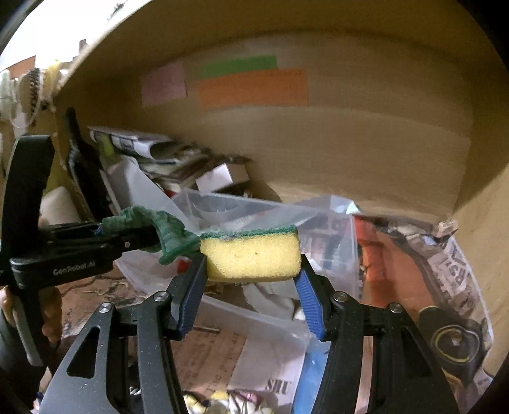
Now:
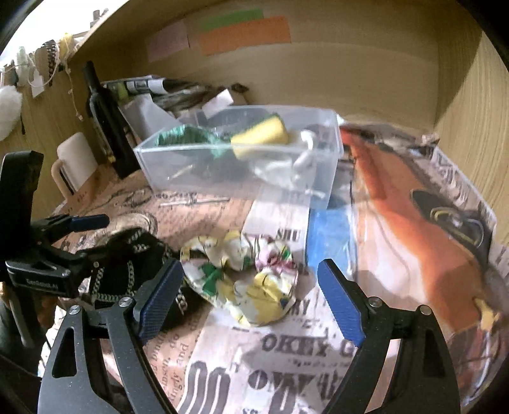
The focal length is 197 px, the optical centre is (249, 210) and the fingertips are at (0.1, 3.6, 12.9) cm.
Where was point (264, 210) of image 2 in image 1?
[256, 353]
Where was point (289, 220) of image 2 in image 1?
[281, 369]
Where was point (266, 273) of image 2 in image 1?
out of view
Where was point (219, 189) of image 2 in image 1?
[209, 312]
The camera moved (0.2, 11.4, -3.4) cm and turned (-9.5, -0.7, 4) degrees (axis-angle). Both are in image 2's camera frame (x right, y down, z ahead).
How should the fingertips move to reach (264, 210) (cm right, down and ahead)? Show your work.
Same point in image 1: (256, 353)
Lens distortion: too large to triangulate
Depth ~ 21.3 cm
Right of the camera = (x - centre x) * depth / focal length = (264 - 249) * 21.3 / 197 = 1.6 cm
Down from the camera = (y - centre y) * depth / focal length = (210 - 210) * 21.3 / 197 = 0.0 cm
Offset = (right, down, depth) - fingertips = (1.6, 0.0, 21.3) - (0.1, 3.6, 12.9) = (1.5, -3.6, 8.4) cm
If I closed now, would that point be between the fingertips? no
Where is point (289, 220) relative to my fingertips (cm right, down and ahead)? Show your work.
Same point in image 1: (281, 369)
Lens distortion: too large to triangulate
Depth ~ 19.9 cm
Right of the camera = (x - centre x) * depth / focal length = (289 - 249) * 19.9 / 197 = 4.0 cm
Down from the camera = (y - centre y) * depth / focal length = (220 - 210) * 19.9 / 197 = 1.0 cm
Offset = (right, down, depth) - fingertips = (4.0, 1.0, 19.9) - (0.1, 3.6, 12.9) = (3.9, -2.6, 7.0) cm
If I closed now, would that point be between the fingertips? no
